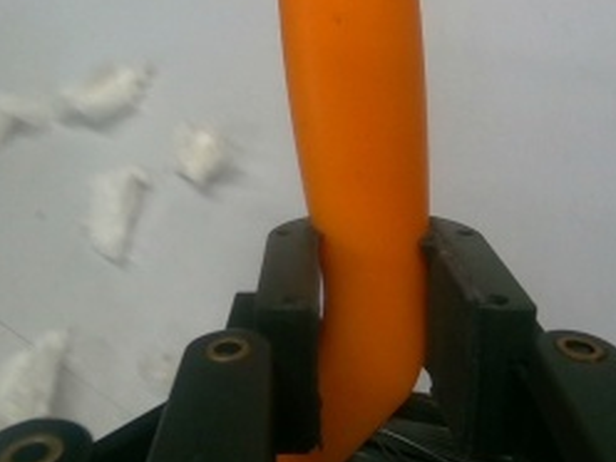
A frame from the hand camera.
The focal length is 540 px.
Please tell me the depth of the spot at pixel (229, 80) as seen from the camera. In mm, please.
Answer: 281
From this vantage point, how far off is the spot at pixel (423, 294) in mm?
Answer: 102
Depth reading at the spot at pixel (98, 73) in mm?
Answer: 322
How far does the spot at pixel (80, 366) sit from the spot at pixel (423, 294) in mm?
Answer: 182
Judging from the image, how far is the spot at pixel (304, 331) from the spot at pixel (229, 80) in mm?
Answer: 228
